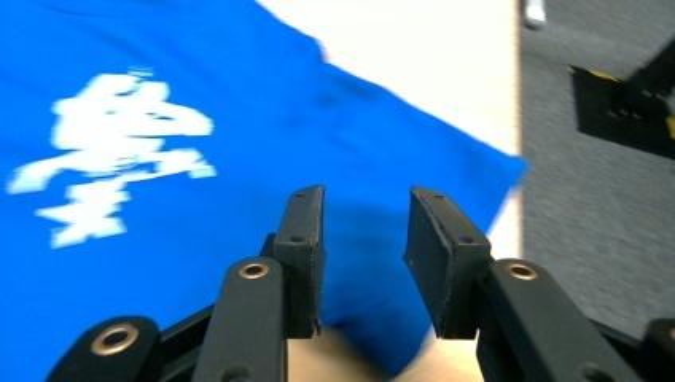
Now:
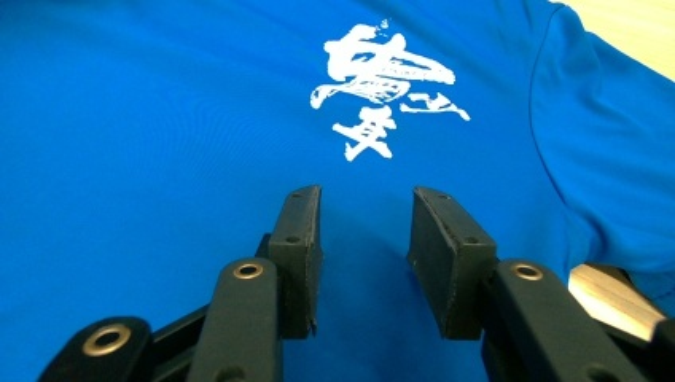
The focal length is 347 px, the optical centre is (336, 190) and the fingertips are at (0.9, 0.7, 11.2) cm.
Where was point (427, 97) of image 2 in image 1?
[173, 156]
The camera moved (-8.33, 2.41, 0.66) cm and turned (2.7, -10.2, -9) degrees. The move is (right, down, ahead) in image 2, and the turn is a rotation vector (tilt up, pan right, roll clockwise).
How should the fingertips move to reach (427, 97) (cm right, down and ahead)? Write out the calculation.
In image 1: (173, 156)
Lens distortion: small
Without the rotation = (173, 156) rotated by (-2.7, 10.2, 9) degrees = (249, 155)
Parallax in x = 249 − 427 = -178 px
Pixels from centre = 249 − 336 = -87 px
Depth = (focal length × move right − pixels from centre × move ahead) ÷ parallax = (347 × (-8.33) − (-87) × 0.66) ÷ (-178) = (-2890.51 − (-57.42)) ÷ (-178) = -2833.09 ÷ (-178) = 15.9 cm
Right of the camera = (x − centre x) × depth ÷ focal length = (427 − 336) × 15.9 ÷ 347 = 4.2 cm
Down from the camera = (y − centre y) × depth ÷ focal length = (97 − 190) × 15.9 ÷ 347 = -4.3 cm
Offset = (right, down, depth) − fingertips = (4.2, -4.3, 15.9) − (0.9, 0.7, 11.2) = (3.3, -5.0, 4.7) cm
Would the fingertips close on that exact spot? no
